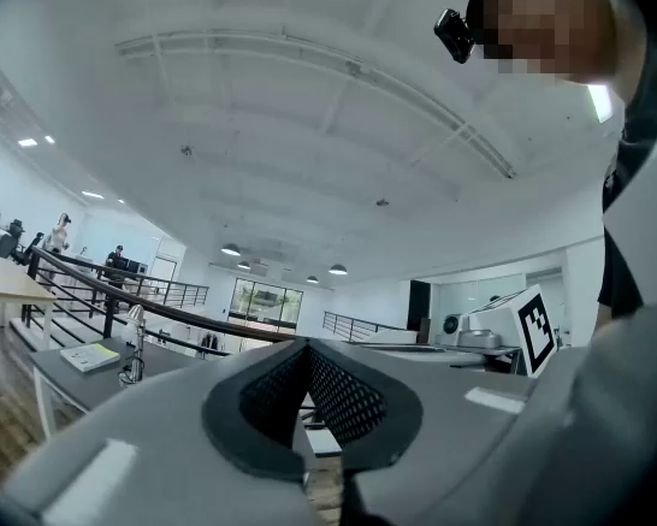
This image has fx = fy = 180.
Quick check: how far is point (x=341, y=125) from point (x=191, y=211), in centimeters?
Approx. 425cm

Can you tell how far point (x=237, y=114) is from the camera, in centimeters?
Approx. 200cm

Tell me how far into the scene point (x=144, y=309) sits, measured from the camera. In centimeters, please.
Approx. 95cm

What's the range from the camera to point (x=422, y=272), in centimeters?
Approx. 393cm

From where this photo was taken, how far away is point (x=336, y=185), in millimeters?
Approx. 3436mm

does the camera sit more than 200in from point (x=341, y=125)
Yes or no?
No

